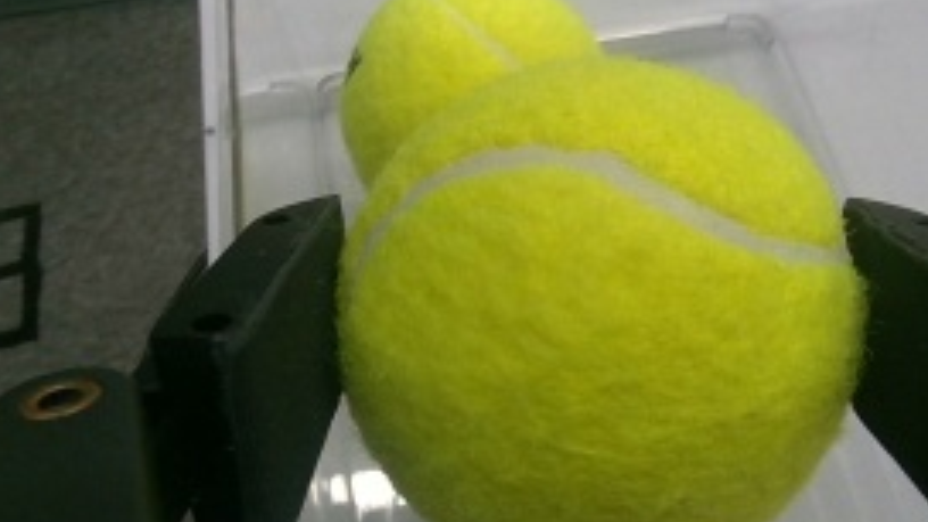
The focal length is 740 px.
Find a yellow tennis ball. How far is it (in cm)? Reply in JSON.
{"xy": [598, 301], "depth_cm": 8.0}
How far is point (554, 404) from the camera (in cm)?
8.1
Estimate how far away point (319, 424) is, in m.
0.09
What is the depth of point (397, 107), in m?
0.16
